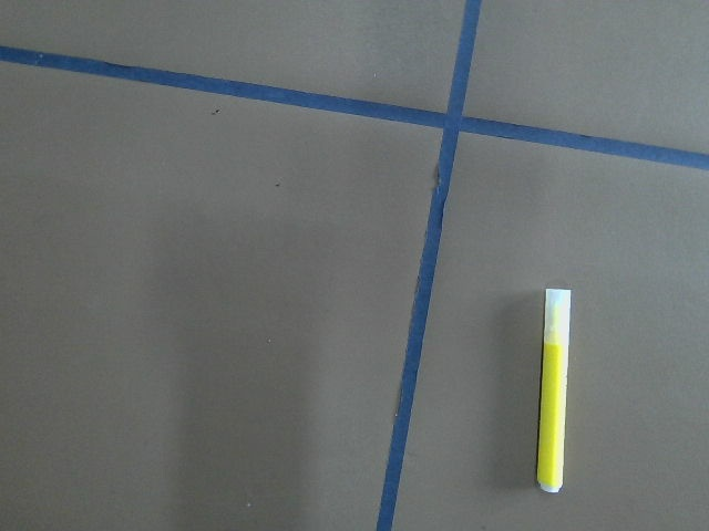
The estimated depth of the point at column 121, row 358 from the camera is 352 mm.
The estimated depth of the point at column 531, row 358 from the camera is 345 mm.
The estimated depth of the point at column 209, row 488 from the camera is 351 mm.
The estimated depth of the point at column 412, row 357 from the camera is 347 mm.
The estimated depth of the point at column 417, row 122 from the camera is 345 mm.
